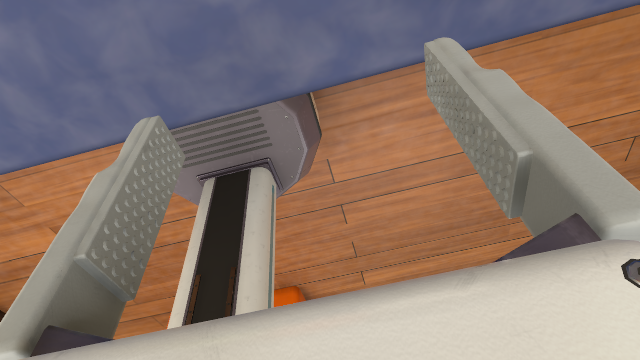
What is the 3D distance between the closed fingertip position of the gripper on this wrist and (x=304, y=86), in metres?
0.219

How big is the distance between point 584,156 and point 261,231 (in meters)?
0.804

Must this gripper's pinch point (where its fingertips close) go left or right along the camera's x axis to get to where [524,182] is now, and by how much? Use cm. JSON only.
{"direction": "right", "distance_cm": 5.8}

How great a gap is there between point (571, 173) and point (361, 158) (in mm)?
1311

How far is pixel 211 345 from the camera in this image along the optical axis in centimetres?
4.8

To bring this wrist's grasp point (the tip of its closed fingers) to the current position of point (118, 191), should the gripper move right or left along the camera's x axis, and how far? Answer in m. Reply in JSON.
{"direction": "left", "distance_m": 0.050}

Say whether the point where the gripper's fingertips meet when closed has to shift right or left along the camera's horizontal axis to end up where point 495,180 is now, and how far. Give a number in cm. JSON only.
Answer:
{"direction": "right", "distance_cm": 5.6}

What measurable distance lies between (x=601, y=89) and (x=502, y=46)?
44.9cm

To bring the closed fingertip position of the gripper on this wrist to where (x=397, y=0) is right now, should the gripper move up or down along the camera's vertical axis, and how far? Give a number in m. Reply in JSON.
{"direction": "up", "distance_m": 0.125}

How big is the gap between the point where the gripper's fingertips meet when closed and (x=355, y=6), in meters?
0.208

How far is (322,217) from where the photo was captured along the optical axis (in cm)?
157.3

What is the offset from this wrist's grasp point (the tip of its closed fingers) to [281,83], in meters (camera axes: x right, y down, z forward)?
(-0.028, -0.064, 0.206)

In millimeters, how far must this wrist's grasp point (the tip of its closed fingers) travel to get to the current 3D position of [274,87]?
219

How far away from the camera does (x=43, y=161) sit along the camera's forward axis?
15.28 inches

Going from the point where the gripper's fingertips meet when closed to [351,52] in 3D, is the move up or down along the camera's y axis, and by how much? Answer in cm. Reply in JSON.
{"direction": "up", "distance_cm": 9.0}

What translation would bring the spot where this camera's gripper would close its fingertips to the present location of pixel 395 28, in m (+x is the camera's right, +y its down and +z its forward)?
(0.079, -0.107, 0.179)

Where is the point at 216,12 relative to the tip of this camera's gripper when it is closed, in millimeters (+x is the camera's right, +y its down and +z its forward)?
(-78, -112, 159)

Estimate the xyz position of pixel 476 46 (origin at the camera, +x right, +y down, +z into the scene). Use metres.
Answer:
(0.151, -0.129, 0.343)

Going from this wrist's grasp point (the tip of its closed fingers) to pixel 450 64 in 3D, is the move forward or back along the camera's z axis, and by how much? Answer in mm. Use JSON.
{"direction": "back", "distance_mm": 29}

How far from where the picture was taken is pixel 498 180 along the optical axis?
0.090 metres
